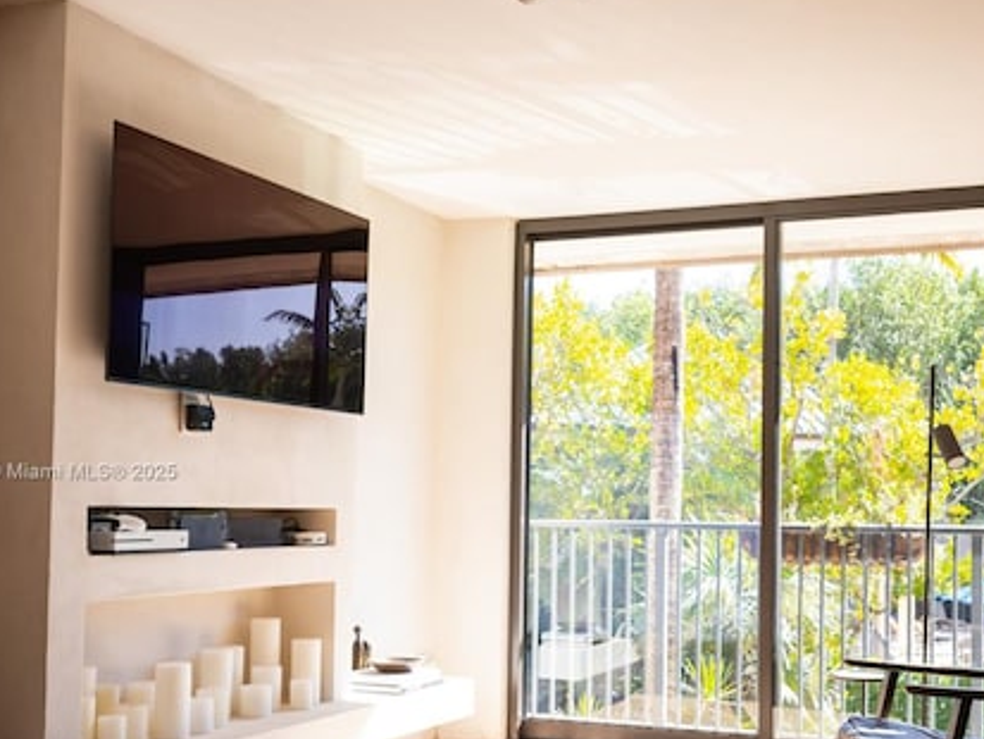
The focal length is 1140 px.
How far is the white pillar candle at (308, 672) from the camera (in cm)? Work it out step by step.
Edge pixels: (306, 637), (306, 707)
True size ≈ 24.1 cm
Size in pixels = 707 - 637 = 70 px
Distance from the camera = focal length × true size / size in pixels = 1140 × 24.1 / 70 = 392.5 cm
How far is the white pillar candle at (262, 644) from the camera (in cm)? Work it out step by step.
Edge pixels: (264, 616), (264, 665)
True size ≈ 16.7 cm
Size in pixels = 665 - 616 = 49 px
Distance from the camera = focal length × true size / size in pixels = 1140 × 16.7 / 49 = 388.5 cm
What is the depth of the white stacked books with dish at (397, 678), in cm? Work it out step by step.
Edge pixels: (348, 677), (443, 676)
True size ≈ 37.1 cm
Size in pixels = √((443 - 348)² + (677 - 676)²) = 95 px
Distance from the camera = focal length × true size / size in pixels = 1140 × 37.1 / 95 = 445.2 cm
